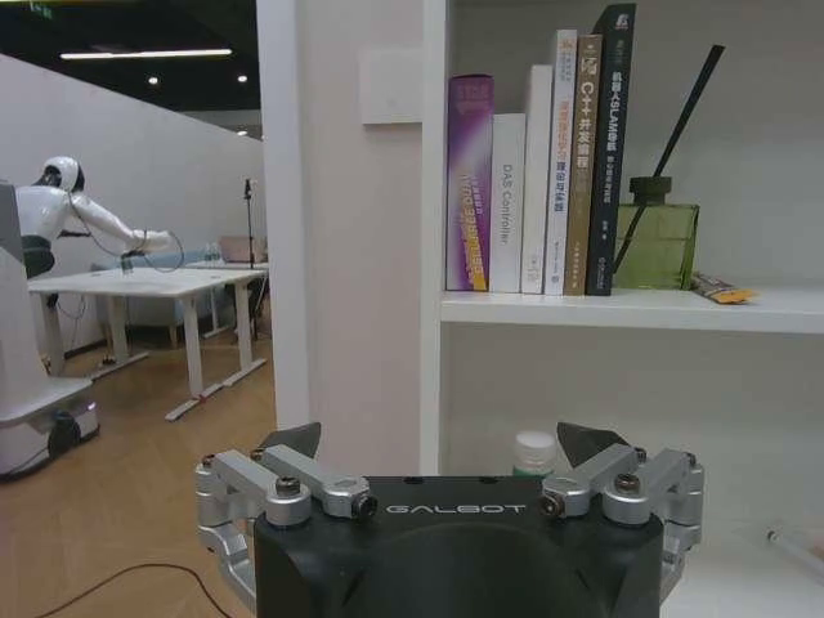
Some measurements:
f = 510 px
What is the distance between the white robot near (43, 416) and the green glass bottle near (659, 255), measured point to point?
267.8 centimetres
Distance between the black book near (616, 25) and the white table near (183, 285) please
299.2 centimetres
